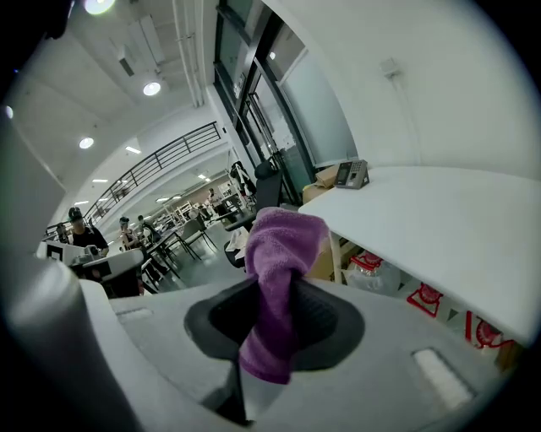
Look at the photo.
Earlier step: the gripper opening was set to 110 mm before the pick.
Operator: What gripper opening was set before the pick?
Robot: The gripper opening was set to 110 mm.
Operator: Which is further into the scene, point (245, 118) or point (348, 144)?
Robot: It's point (245, 118).
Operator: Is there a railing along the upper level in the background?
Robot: Yes, there is.
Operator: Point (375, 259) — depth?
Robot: 44 centimeters, roughly.
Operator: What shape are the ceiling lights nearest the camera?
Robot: The nearest ceiling lights are round.
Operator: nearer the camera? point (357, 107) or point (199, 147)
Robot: Closer: point (357, 107)
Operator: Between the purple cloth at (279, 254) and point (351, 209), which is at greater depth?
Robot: Point (351, 209) is the more distant one.
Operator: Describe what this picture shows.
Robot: A gripper's dark jaws hold a purple cloth beside a white table with a desk phone on it, in a large room with people, chairs and tables in the background.
